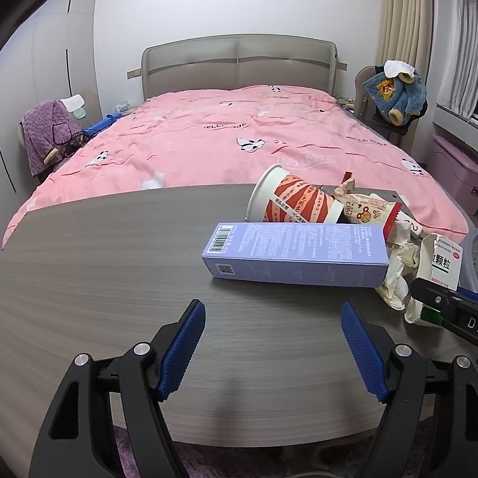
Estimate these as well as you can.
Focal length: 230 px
the lilac carton near (298, 254) breadth (cm) = 5.1
camera proximity the lilac carton near (298, 254) vs the pink-covered bed near (217, 143) = lilac carton
